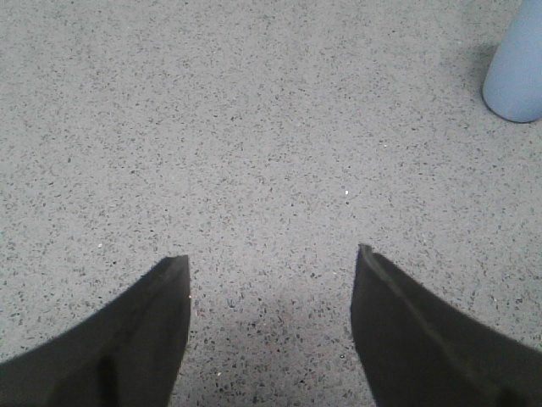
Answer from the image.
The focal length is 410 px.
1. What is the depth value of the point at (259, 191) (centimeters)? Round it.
31 centimeters.
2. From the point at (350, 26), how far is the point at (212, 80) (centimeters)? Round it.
15 centimeters.
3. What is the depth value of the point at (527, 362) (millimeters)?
66 millimeters.
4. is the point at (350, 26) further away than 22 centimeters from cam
Yes.
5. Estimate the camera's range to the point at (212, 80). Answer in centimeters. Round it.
36 centimeters.
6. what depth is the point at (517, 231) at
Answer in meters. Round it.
0.30 meters.
